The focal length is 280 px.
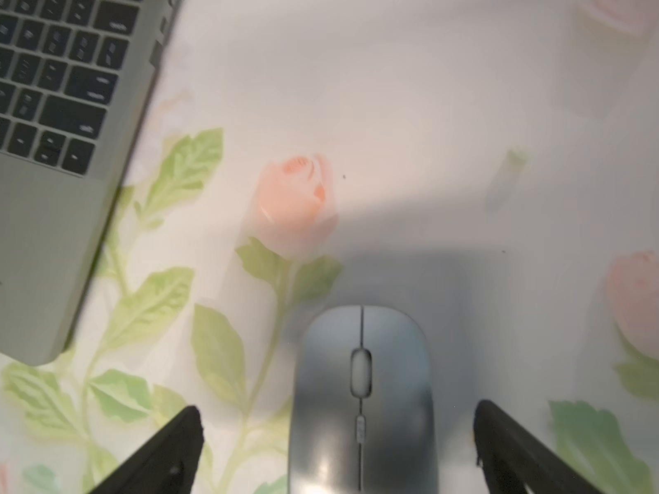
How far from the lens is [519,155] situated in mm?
128

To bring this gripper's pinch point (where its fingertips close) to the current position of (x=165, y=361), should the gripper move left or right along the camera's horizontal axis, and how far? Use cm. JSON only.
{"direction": "left", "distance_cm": 8.4}

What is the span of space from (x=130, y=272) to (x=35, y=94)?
0.384 feet

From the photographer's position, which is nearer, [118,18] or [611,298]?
[611,298]

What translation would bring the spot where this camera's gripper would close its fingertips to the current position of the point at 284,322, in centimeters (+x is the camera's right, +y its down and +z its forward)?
(-2.2, -1.9, 4.0)

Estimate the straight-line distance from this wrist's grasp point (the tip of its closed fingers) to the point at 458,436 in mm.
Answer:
62

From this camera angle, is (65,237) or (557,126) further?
(65,237)

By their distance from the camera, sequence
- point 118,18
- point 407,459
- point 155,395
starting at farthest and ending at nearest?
1. point 118,18
2. point 155,395
3. point 407,459

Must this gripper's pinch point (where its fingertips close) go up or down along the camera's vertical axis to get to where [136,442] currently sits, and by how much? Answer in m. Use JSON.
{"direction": "down", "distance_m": 0.038}

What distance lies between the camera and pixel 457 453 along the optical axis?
4.50 inches

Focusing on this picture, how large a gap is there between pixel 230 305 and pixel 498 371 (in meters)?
0.12

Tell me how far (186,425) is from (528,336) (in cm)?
13.4

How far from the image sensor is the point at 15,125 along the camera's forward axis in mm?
164

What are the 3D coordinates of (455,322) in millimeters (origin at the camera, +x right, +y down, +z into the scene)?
(56, 31, 122)

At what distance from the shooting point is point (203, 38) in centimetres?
16.0

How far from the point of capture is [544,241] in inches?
4.77

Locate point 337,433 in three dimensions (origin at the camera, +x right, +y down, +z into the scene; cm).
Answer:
(0.3, 5.4, 8.5)

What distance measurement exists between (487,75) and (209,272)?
16.4cm

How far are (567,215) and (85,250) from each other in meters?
0.23

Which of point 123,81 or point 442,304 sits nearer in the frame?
point 442,304

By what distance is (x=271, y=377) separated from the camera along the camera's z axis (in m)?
0.13

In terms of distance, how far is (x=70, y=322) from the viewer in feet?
0.48

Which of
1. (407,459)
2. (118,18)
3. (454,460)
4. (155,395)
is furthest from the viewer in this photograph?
(118,18)

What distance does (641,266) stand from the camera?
114mm

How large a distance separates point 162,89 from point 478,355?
206 mm

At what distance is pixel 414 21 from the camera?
144 millimetres

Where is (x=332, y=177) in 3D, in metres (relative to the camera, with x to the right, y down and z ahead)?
(0.002, -0.032, 0.140)
